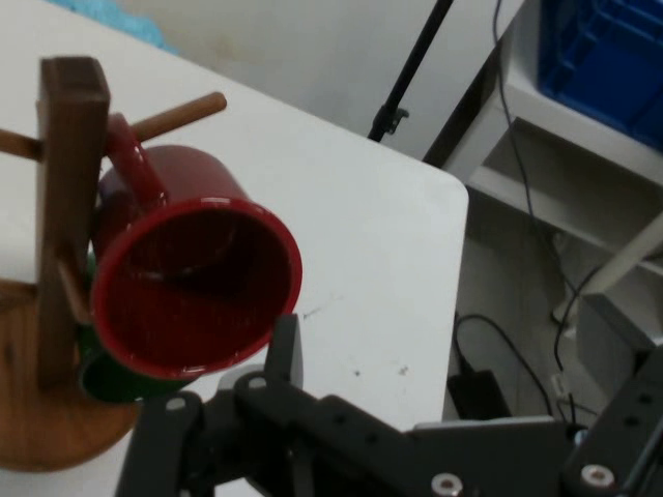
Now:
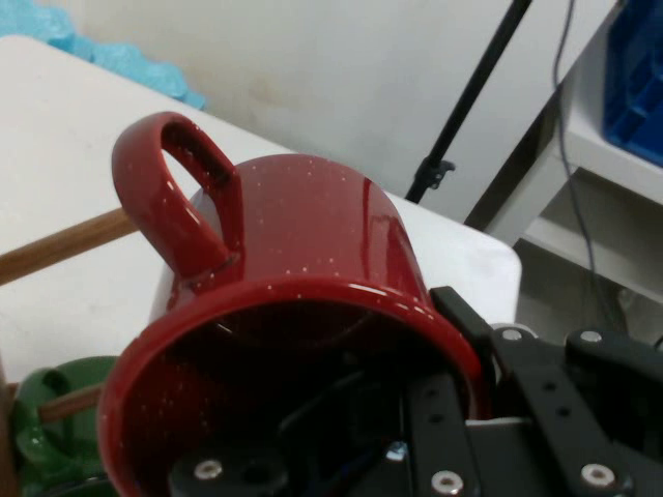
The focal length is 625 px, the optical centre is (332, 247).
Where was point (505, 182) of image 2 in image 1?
[451, 136]
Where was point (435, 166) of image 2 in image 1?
[392, 112]
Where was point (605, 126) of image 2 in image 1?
[539, 79]
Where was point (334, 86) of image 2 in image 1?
[294, 42]
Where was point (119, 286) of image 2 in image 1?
hidden
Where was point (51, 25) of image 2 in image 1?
out of view
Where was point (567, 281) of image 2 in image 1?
[507, 226]
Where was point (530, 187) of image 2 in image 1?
[474, 137]
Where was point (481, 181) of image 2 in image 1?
[430, 132]
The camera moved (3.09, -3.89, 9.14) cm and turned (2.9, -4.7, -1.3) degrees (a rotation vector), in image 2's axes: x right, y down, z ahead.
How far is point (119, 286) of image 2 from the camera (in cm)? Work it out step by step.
In image 1: hidden, so can't triangulate
Estimated depth ≈ 51.1 cm
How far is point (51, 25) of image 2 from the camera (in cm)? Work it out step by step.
In image 1: out of view, so can't triangulate
Estimated depth ≈ 76.5 cm
